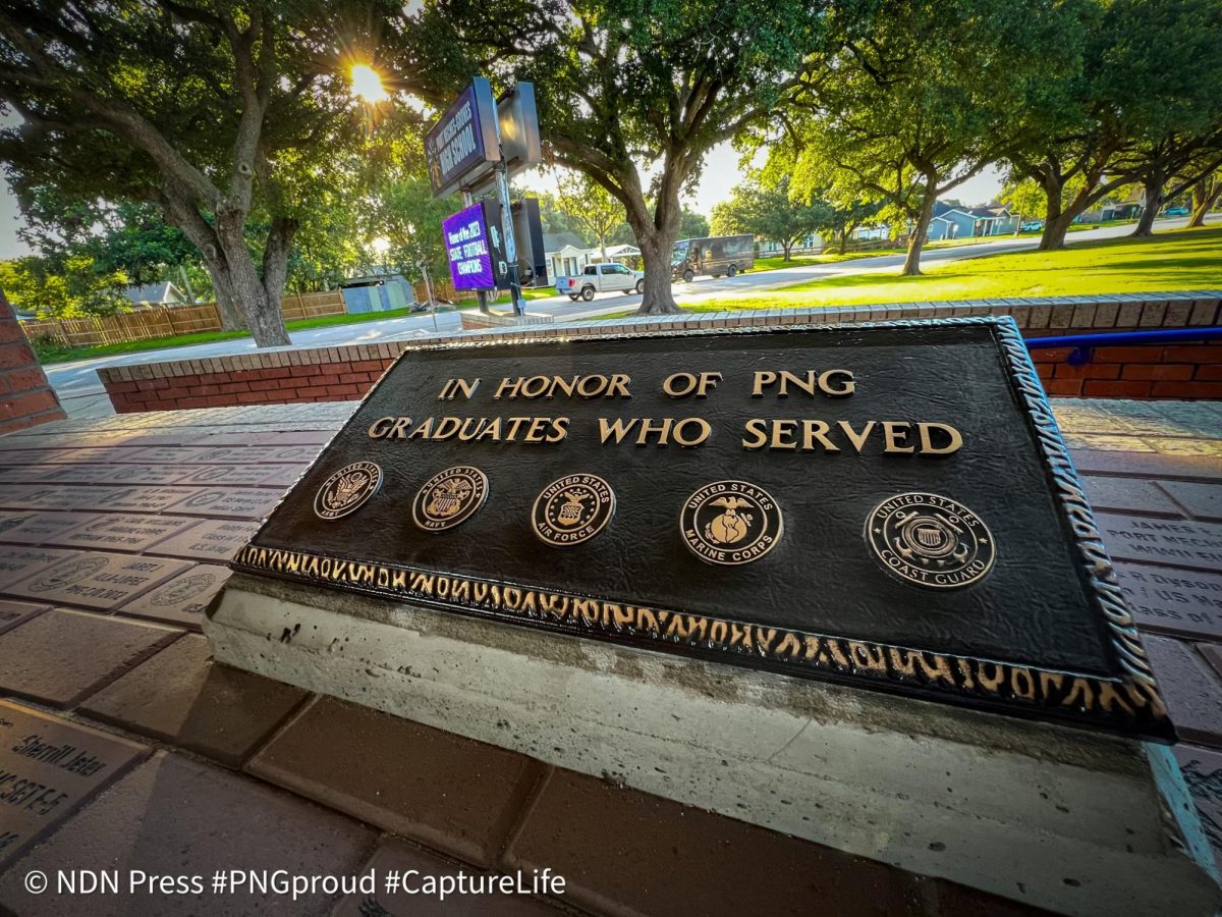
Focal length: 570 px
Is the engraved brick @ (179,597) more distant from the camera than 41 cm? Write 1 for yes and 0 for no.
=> 1
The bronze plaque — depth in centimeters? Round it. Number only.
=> 51
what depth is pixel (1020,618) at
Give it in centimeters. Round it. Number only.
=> 47
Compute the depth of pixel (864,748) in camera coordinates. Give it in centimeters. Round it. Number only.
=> 46
